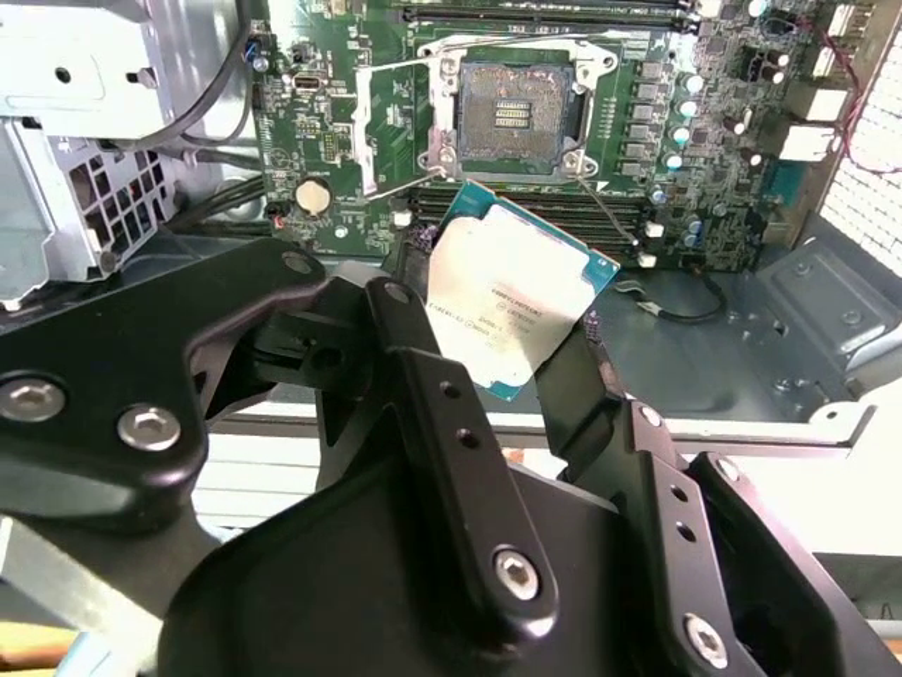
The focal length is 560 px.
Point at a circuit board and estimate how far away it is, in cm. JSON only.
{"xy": [637, 106], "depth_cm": 29.3}
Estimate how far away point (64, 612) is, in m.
0.061
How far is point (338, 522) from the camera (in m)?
0.067
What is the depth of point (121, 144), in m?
0.248
